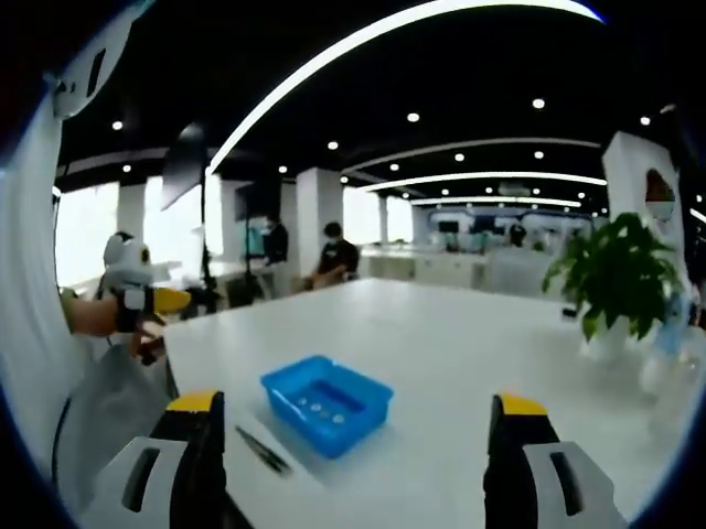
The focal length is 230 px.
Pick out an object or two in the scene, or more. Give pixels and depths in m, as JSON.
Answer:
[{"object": "thin metal tweezers", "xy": [261, 450], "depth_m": 0.227}]

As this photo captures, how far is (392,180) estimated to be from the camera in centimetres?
463.0

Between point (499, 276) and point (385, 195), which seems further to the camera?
point (385, 195)

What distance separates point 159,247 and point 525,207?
7.286m

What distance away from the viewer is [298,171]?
12.941 feet

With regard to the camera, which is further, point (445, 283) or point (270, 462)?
point (445, 283)

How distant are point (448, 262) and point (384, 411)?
251.1cm

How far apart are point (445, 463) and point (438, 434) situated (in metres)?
0.053

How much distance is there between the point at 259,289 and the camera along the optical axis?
232.1 cm

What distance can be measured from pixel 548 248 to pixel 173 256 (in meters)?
6.870

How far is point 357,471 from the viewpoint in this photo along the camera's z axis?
206 mm

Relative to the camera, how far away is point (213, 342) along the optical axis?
0.542 m

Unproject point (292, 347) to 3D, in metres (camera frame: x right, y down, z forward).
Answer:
(-0.151, 0.158, 0.538)

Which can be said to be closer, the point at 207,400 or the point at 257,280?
the point at 207,400

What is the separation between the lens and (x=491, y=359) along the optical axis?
1.392ft

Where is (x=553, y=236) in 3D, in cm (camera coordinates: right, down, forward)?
(386.1, -90.6, 328.2)

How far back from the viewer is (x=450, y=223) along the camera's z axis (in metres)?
4.732

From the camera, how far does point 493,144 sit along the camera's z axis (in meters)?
2.810
